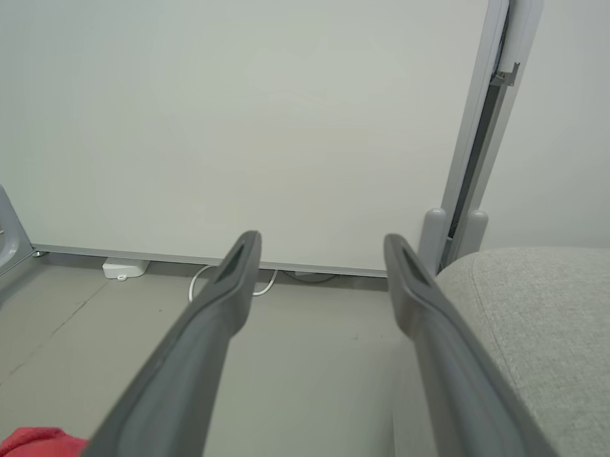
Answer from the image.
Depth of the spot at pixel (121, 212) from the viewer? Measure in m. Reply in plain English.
Seen from the camera, the spot at pixel (121, 212) lies at a depth of 0.699 m.

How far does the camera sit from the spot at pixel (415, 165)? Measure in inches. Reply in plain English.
The spot at pixel (415, 165) appears at a camera distance of 22.0 in.

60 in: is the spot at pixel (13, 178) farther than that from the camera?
No.

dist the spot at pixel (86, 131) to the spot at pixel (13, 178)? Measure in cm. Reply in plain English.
The estimated distance from the spot at pixel (13, 178) to the spot at pixel (86, 131) is 24.4 cm.

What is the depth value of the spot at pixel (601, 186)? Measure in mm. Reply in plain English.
The camera sees the spot at pixel (601, 186) at a depth of 525 mm.

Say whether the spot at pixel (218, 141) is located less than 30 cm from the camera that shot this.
No.

